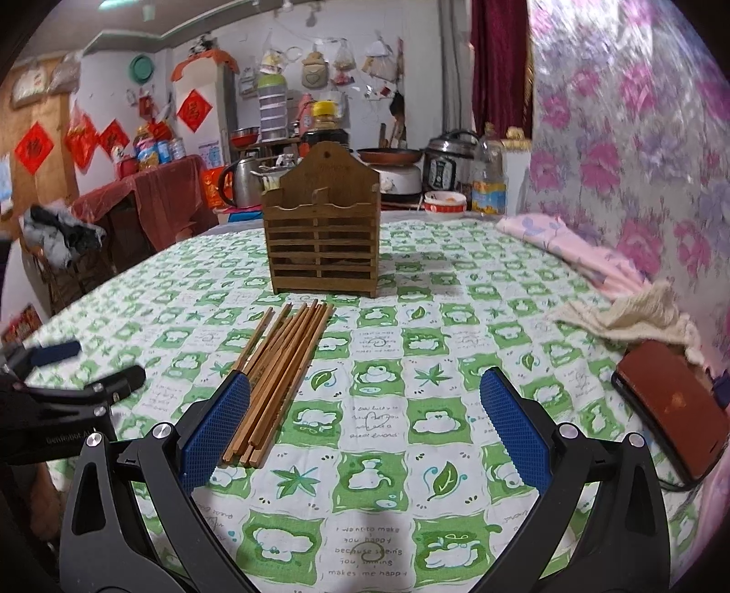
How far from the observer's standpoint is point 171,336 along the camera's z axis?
0.886 ft

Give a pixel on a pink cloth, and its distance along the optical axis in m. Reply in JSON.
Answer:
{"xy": [565, 245], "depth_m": 0.427}

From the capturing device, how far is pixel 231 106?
198.5 cm

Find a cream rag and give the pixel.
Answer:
(629, 315)

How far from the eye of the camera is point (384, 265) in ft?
1.45

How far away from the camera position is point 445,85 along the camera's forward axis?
68.65 inches

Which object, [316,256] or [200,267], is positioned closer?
[316,256]

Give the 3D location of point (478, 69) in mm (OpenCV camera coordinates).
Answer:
(454, -895, 792)

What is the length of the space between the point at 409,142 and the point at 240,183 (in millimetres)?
1566

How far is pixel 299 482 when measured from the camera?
0.451ft

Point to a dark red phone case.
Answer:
(675, 406)

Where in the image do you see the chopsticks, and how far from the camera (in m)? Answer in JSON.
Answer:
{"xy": [278, 379], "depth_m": 0.222}

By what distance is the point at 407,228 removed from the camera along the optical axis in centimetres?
63.4

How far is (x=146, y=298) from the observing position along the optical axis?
1.162 ft

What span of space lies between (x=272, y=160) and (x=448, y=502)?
2353mm

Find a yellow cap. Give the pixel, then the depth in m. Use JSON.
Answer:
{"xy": [324, 109], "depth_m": 0.345}

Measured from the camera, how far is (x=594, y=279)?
0.36 metres

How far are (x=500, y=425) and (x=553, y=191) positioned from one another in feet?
2.24

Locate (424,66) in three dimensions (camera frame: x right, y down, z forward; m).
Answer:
(0.471, -1.804, 1.677)

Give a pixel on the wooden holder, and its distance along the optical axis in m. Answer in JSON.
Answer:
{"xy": [321, 237], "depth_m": 0.333}

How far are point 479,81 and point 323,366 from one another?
3.891 feet

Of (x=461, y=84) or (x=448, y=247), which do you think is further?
(x=461, y=84)

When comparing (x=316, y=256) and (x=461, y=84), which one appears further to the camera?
(x=461, y=84)
